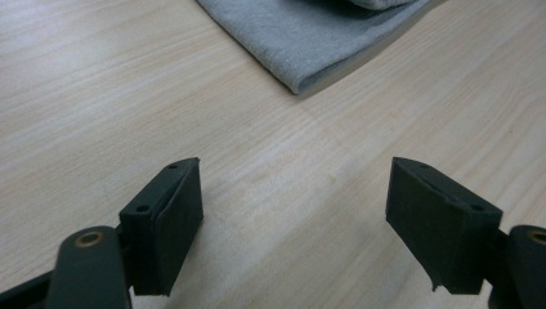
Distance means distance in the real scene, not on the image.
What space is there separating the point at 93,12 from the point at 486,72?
0.242 metres

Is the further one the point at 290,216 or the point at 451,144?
the point at 451,144

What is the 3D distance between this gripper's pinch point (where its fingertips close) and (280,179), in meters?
0.010

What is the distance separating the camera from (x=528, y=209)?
0.426 feet

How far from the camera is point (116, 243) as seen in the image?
5.8 centimetres

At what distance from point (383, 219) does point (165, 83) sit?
4.73 inches

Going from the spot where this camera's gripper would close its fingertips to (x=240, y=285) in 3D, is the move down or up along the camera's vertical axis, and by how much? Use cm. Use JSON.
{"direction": "down", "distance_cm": 3.8}

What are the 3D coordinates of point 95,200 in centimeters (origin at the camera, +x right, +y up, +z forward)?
(-6.8, -1.7, 10.6)

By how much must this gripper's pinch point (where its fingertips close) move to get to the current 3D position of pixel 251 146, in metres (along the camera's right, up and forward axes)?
(-0.019, 0.011, 0.014)

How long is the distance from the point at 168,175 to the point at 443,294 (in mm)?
109

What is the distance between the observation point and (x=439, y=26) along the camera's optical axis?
0.652 feet

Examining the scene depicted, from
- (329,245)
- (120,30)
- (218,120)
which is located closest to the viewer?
(329,245)

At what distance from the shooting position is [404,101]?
15.5 centimetres

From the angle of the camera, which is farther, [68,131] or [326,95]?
[326,95]

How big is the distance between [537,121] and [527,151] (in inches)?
1.12

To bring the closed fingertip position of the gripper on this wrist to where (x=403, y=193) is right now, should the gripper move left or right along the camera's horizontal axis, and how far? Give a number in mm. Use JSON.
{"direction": "right", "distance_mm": 30}

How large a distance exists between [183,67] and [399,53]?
13.2 centimetres

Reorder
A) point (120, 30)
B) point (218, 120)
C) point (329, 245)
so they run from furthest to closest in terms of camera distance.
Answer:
point (120, 30) → point (218, 120) → point (329, 245)

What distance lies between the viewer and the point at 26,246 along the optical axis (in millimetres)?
95

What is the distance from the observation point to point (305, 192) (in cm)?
11.9

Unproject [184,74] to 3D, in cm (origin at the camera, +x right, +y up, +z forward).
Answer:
(-4.6, 4.2, 14.4)

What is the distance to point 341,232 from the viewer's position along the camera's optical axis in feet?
0.369

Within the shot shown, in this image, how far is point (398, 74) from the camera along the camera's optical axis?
166mm

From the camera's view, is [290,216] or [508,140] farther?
[508,140]

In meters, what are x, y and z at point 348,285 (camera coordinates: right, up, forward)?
(0.028, -0.048, 0.103)

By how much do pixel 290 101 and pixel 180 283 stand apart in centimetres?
9.6

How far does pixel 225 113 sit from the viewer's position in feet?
0.441
